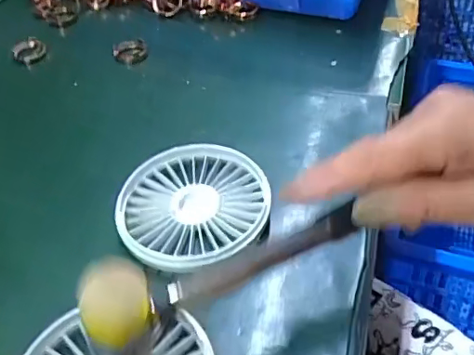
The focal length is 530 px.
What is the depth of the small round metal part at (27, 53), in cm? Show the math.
Opposite edges: (11, 51), (46, 51)
Actual size ≈ 2.9 cm
Size in the image = 46 − 11 = 35 px
Depth = focal length × actual size / size in the image = 530 × 2.9 / 35 = 43.9 cm
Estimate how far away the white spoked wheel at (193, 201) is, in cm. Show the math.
Opposite edges: (115, 208), (271, 208)
Actual size ≈ 9.2 cm
Size in the image = 271 − 115 = 156 px
Depth = focal length × actual size / size in the image = 530 × 9.2 / 156 = 31.3 cm
